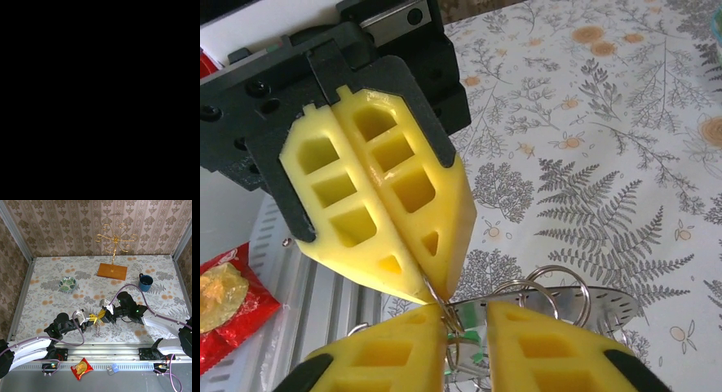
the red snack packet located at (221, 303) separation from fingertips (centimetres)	26.7
